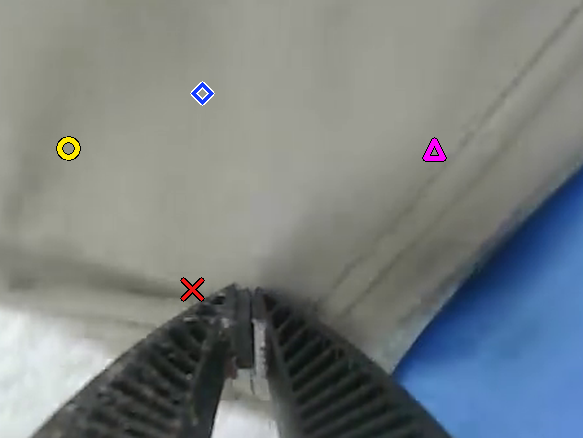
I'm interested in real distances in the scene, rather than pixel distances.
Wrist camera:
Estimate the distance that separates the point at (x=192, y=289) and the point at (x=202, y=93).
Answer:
5.0 cm
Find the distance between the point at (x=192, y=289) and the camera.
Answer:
14.6 cm
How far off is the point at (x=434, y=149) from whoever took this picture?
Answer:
12.0 cm
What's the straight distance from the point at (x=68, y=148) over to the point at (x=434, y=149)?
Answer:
8.0 cm
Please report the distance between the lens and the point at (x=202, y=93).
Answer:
12.3 cm
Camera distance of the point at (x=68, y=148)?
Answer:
13.3 cm
